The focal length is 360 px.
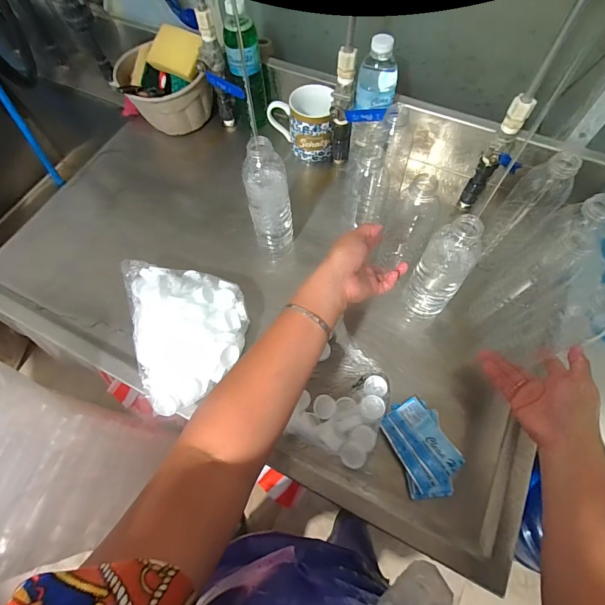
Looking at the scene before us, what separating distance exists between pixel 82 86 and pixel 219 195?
450mm

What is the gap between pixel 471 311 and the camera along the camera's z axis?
0.542 meters

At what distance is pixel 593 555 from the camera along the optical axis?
1.021 ft

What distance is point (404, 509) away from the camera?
1.467ft

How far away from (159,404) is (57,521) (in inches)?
11.71

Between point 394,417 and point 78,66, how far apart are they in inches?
41.48

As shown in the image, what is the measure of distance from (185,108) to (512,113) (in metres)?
0.558

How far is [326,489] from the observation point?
1.514ft

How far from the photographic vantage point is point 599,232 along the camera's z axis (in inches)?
20.50

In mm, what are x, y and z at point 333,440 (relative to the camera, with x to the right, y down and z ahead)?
(40, 177, 462)

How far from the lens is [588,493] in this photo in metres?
0.329

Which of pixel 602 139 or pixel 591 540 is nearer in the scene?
pixel 591 540

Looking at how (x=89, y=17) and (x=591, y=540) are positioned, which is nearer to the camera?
(x=591, y=540)

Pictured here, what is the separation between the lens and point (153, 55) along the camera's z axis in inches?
26.94

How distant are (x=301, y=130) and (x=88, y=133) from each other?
65.0cm

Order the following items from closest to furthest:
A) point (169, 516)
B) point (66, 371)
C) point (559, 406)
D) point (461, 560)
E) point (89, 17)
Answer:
point (169, 516) → point (559, 406) → point (461, 560) → point (89, 17) → point (66, 371)

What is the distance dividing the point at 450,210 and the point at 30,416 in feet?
2.527

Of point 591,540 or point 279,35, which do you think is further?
point 279,35

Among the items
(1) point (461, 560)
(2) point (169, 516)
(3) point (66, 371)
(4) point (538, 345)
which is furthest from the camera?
(3) point (66, 371)

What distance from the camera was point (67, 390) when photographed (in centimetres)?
159.3

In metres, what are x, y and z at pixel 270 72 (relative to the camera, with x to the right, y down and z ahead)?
(-0.062, -0.443, 0.685)

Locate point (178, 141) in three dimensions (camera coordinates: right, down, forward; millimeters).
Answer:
(-267, -348, 769)

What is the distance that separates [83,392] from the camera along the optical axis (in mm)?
1624
